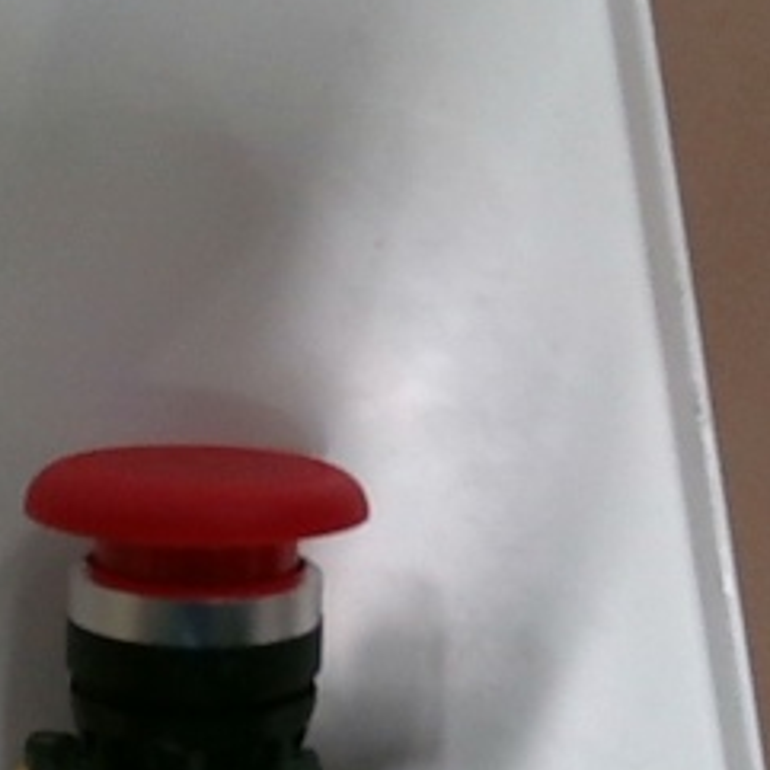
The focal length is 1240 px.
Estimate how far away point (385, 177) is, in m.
0.158
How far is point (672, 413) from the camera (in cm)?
16.3
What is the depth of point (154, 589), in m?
0.134
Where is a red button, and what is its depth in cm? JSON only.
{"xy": [202, 519], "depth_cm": 13.3}
